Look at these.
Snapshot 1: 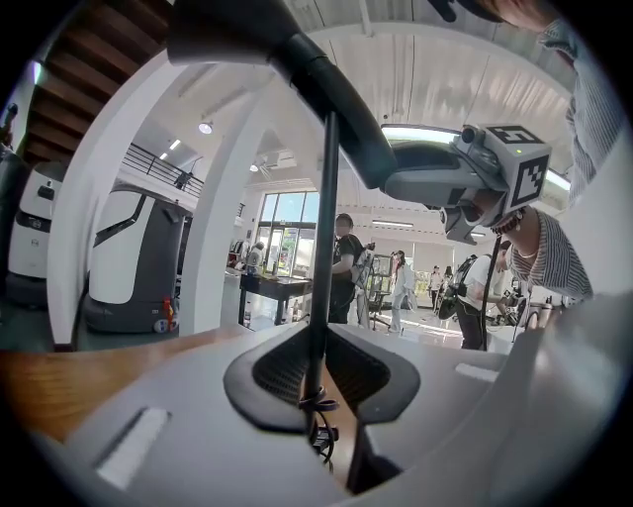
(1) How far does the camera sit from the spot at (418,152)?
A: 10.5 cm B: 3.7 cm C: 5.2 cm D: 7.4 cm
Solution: A
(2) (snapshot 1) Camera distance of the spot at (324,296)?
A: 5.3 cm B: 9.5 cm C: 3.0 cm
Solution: B
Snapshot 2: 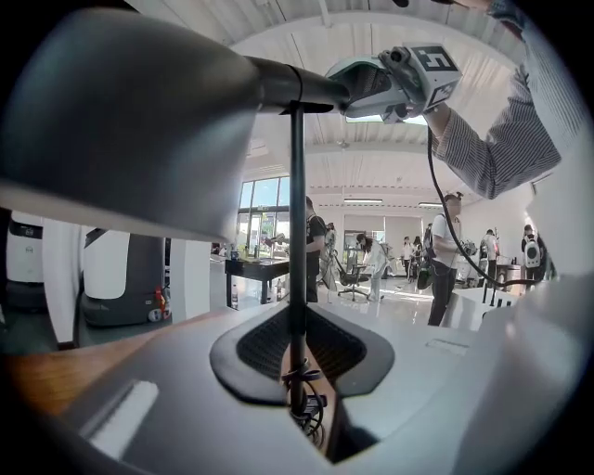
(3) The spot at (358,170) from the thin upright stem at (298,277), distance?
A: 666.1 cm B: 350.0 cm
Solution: B
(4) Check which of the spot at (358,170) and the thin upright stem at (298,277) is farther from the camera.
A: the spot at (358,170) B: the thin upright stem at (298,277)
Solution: A
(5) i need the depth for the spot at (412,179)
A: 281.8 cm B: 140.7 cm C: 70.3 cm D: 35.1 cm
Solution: A
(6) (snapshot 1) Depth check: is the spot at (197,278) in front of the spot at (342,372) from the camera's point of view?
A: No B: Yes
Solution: A
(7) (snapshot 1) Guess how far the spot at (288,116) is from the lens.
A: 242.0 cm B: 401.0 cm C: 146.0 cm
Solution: C
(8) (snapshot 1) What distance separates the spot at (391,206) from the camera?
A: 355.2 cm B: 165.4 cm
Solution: A
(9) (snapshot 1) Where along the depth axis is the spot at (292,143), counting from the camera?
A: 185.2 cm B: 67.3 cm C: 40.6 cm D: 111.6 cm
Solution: A
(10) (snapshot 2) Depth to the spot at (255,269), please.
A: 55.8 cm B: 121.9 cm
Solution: B
